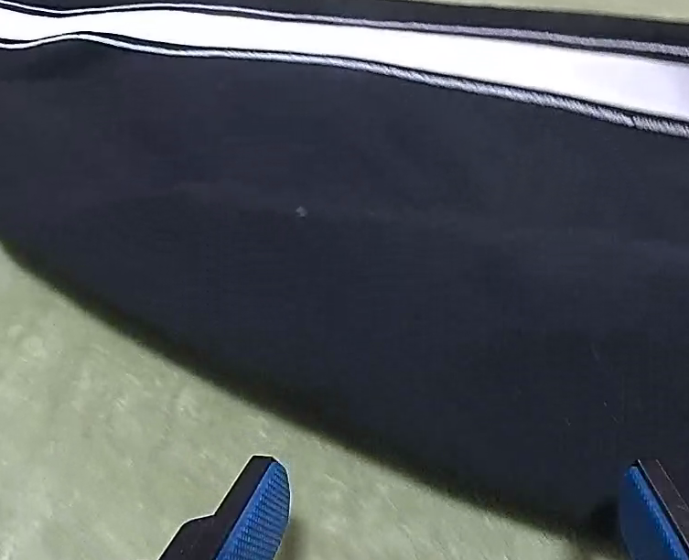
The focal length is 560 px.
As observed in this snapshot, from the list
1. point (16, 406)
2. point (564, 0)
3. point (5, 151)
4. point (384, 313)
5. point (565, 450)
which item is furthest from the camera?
point (564, 0)

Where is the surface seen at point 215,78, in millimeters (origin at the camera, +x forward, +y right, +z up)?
(282, -71, 106)

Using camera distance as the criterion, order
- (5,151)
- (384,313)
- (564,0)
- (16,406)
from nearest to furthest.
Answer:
(384,313), (16,406), (5,151), (564,0)

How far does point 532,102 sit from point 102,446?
22.9 centimetres

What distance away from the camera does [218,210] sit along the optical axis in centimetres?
18.4

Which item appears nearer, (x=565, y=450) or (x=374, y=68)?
(x=565, y=450)

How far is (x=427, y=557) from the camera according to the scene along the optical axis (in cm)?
13.6

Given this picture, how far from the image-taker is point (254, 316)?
0.533ft

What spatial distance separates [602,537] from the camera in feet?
0.43

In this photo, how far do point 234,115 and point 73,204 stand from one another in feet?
0.28

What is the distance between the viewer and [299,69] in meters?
0.28

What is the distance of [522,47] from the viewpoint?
0.840 feet

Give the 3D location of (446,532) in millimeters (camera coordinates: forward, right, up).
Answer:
(140, 26, -68)

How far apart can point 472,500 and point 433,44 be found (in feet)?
0.74

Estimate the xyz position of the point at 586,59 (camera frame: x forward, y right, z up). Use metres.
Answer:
(0.243, 0.112, 0.110)

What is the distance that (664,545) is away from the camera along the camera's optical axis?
3.06 inches

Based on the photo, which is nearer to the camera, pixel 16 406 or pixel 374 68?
pixel 16 406

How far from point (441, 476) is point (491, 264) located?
0.06 meters

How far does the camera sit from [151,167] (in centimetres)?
24.2

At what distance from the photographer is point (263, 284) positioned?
16.5cm

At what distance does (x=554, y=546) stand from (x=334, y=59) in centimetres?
24.6

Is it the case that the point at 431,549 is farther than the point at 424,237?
No

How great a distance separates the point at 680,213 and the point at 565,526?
0.14 metres
